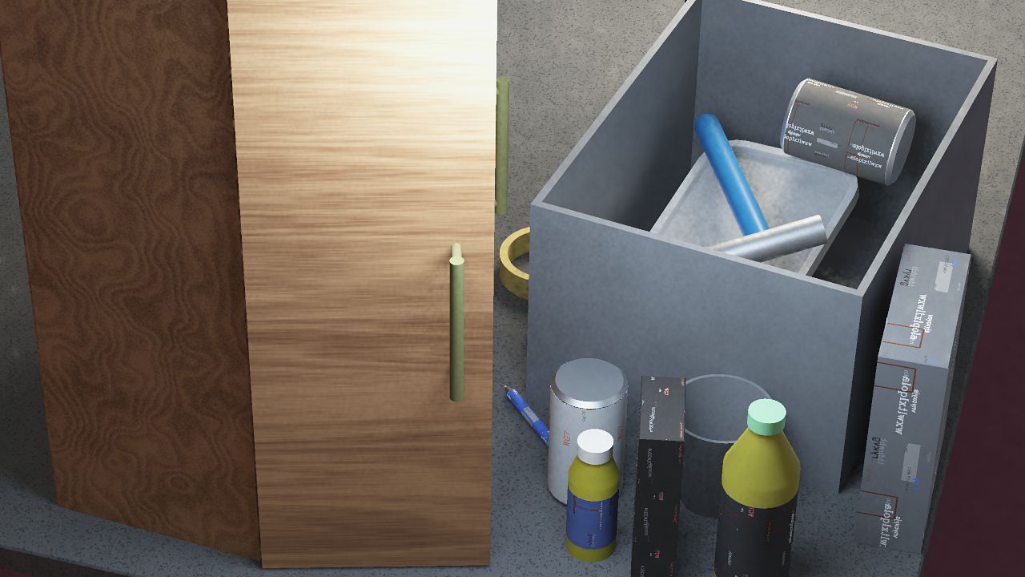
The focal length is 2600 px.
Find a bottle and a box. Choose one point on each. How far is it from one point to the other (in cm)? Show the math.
Bottle: at (757, 498), depth ≈ 208.8 cm
Box: at (658, 476), depth ≈ 209.6 cm
Offset across the image ≈ 8.1 cm
Depth offset = 209.6 - 208.8 = 0.8 cm
Total distance = sqrt(offset across the image^2 + depth offset^2) = sqrt(8.1^2 + 0.8^2) = 8.1 cm
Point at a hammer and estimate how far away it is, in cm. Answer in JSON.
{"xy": [747, 207], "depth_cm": 233.5}
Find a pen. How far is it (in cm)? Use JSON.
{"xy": [528, 413], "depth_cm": 234.0}
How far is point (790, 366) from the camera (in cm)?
221.6
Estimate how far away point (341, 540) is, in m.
2.172
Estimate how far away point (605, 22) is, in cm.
288.2
